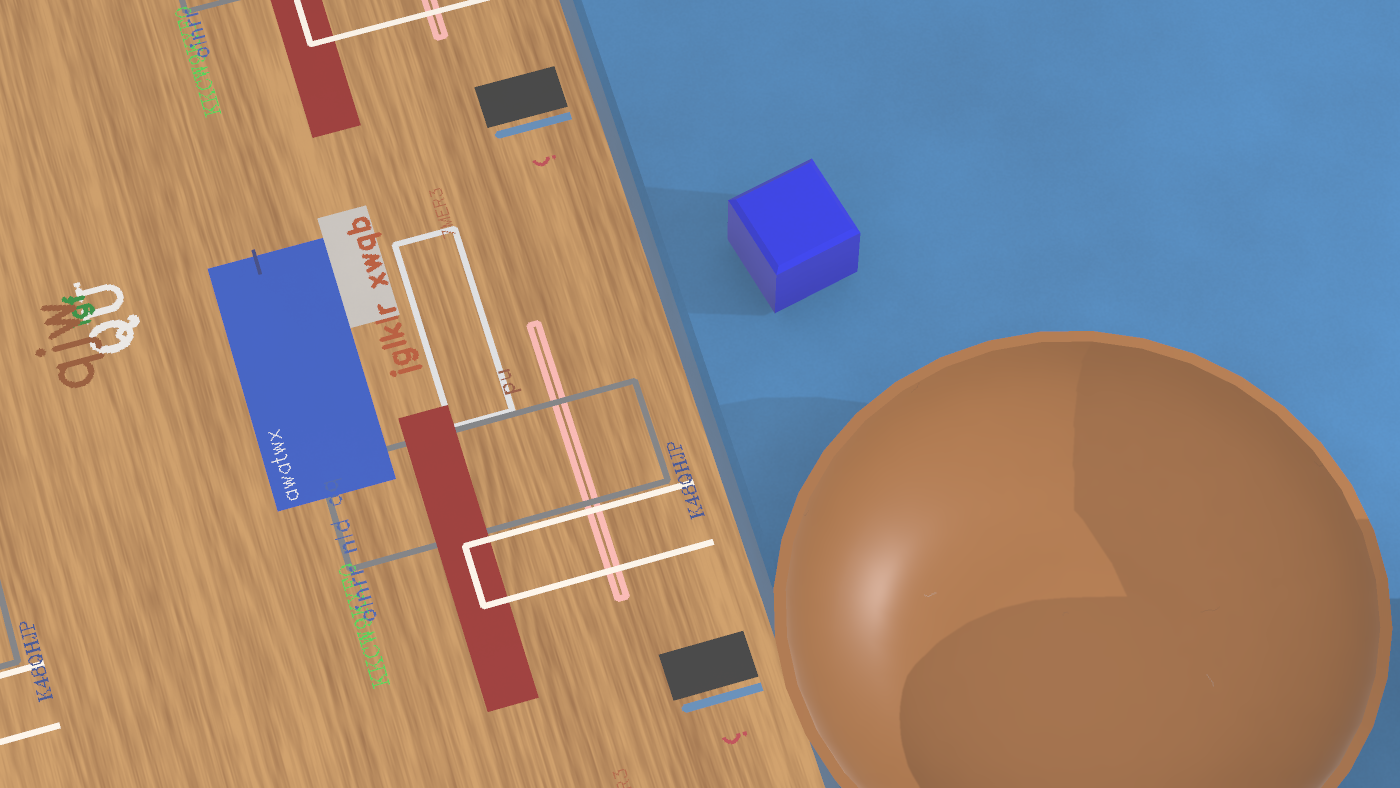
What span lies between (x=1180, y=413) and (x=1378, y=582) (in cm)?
7.2

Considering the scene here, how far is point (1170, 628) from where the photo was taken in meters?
1.11

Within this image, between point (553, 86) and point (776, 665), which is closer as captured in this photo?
point (776, 665)

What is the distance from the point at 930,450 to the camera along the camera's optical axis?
1112 mm

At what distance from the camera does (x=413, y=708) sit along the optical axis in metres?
1.82

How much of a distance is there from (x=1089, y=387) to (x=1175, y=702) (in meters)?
0.08

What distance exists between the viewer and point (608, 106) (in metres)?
1.18

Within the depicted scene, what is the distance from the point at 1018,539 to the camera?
1.12 metres

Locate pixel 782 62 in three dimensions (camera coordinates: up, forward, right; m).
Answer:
(0.091, 1.183, 0.023)

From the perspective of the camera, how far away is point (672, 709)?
5.971ft

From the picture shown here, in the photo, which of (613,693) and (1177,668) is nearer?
(1177,668)

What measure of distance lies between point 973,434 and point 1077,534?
0.04m

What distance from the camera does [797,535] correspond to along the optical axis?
1081mm

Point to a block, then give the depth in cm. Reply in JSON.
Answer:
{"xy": [793, 235], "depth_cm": 113.1}

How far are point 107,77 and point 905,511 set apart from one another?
2.995ft

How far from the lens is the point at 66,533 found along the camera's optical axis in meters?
1.85

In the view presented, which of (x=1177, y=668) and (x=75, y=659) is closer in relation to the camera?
(x=1177, y=668)

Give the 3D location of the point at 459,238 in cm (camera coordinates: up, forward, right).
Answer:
(6.9, 191.5, -10.6)
